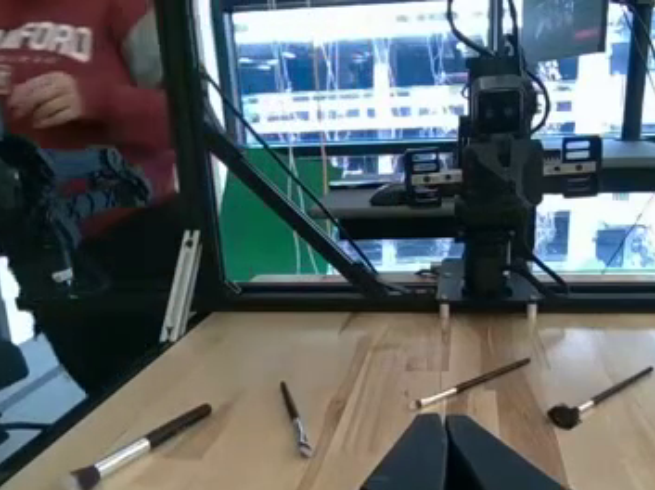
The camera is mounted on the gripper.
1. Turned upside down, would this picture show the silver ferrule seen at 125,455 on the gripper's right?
Yes.
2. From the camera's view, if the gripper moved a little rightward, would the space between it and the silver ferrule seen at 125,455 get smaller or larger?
Larger.
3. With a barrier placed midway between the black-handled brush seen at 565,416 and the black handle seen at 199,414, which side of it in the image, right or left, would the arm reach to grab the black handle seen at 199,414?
Left.
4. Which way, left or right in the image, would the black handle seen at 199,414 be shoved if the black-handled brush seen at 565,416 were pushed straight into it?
Left.
